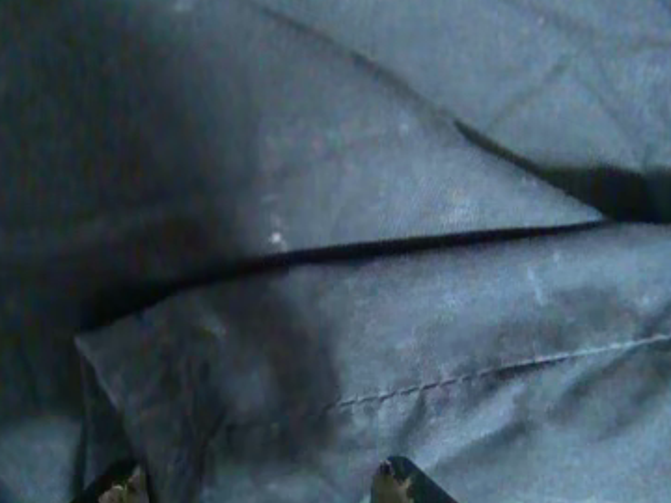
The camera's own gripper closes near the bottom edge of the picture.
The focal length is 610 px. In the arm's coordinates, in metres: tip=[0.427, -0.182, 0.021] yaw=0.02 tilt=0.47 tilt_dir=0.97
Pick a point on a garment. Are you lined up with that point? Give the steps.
Garment: at (405, 190)
Going straight down, the gripper lands at: (232, 449)
Offset right in the image ≈ 0.037 m
Offset up in the image ≈ 0.048 m
Image right, in the arm's axes = (cos(yaw), sin(yaw)) = (cos(0.02), sin(0.02)) = (1.000, 0.020)
Image up, in the arm's axes = (-sin(yaw), cos(yaw)) = (-0.020, 1.000)
Move = offset right × image right + offset up × image up = 0.037 × (1.000, 0.020) + 0.048 × (-0.020, 1.000) = (0.036, 0.049) m
Target = tip + move = (0.427, -0.182) + (0.036, 0.049) = (0.463, -0.133) m
Distance to move = √(0.036² + 0.049²) = 0.061 m
Lined up (within 0.02 m)? 0.061 ≥ 0.02, so no
